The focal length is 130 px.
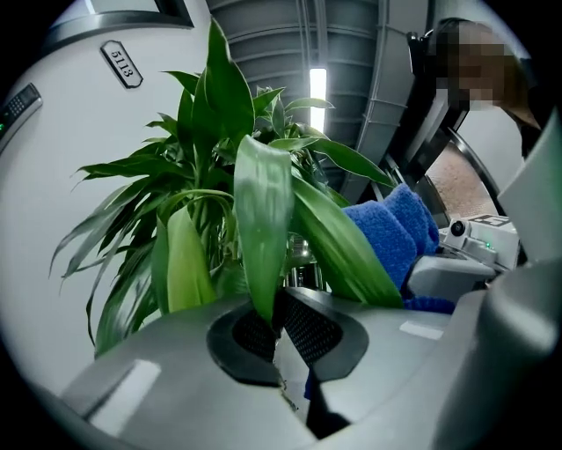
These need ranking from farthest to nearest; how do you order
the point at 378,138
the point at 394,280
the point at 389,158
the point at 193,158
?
the point at 389,158, the point at 378,138, the point at 193,158, the point at 394,280

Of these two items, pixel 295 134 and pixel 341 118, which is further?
pixel 341 118

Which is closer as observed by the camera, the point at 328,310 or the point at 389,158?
the point at 328,310

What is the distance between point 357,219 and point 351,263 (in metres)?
0.03

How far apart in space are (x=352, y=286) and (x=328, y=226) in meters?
0.04

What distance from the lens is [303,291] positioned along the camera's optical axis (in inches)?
3.80

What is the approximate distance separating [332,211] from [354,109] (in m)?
2.49

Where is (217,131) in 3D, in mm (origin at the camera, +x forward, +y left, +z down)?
(192, 112, -165)

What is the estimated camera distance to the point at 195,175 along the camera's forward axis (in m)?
0.22

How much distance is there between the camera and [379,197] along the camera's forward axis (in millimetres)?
2376

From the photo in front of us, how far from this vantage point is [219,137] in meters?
0.21

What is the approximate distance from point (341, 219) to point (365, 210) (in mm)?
16

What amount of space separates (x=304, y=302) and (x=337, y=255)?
3.6 cm

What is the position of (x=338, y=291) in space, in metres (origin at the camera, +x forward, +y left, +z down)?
(0.081, -0.039, 0.045)

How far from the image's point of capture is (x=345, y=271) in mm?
75

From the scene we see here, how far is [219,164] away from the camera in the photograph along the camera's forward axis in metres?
0.26

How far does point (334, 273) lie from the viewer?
81 mm

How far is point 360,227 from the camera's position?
0.215ft

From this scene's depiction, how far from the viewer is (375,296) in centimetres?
5.5

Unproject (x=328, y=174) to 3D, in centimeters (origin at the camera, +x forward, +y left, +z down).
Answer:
(285.2, -109.5, -115.6)

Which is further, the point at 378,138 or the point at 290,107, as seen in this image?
the point at 378,138

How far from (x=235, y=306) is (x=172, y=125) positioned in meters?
0.34

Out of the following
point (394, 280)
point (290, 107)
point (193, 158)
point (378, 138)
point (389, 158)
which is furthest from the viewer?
point (389, 158)
